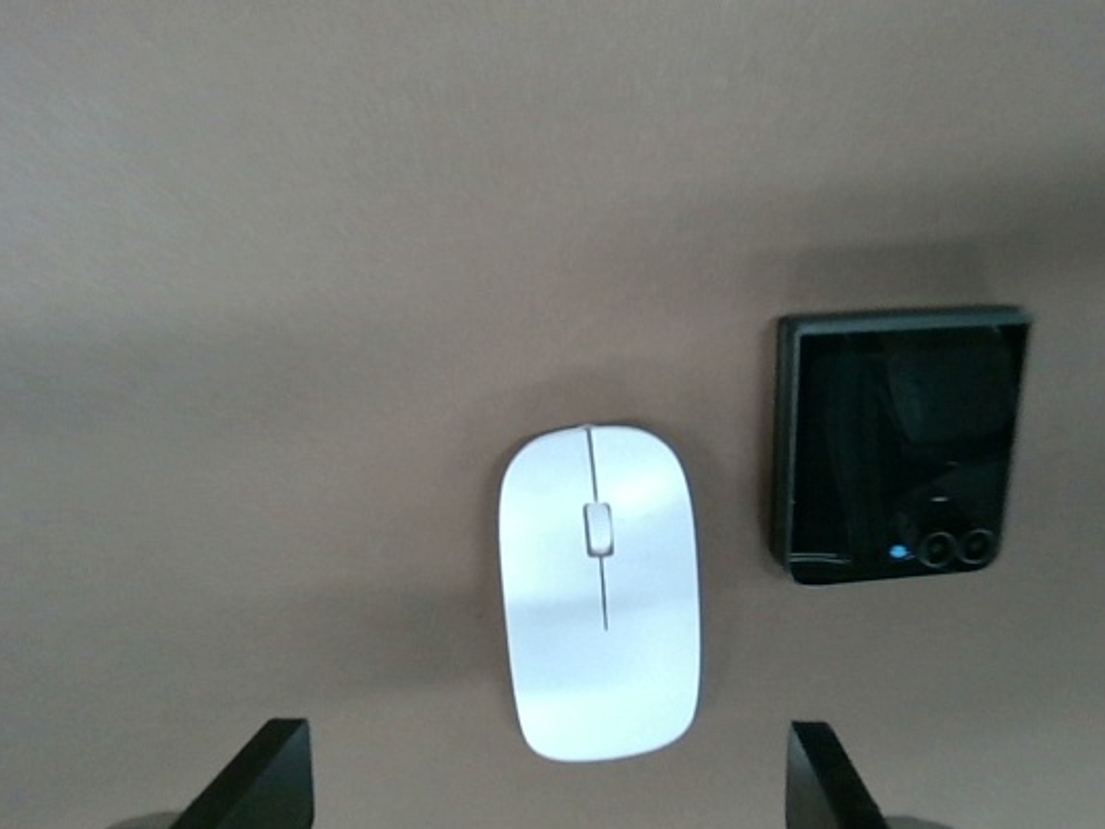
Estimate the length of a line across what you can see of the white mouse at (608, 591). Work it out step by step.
True size ≈ 5.7 cm
Edge pixels: (503, 600), (697, 585)
Size in the image = √((697 - 503)² + (600 - 585)²) = 195 px
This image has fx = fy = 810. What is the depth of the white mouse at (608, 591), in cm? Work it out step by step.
Distance from the camera = focal length × true size / size in the image = 810 × 5.7 / 195 = 23.7 cm
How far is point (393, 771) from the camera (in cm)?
26.8
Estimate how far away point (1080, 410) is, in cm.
26.1
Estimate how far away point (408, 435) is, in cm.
23.7
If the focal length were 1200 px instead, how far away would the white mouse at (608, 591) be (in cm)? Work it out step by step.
Distance from the camera = focal length × true size / size in the image = 1200 × 5.7 / 195 = 35.1 cm
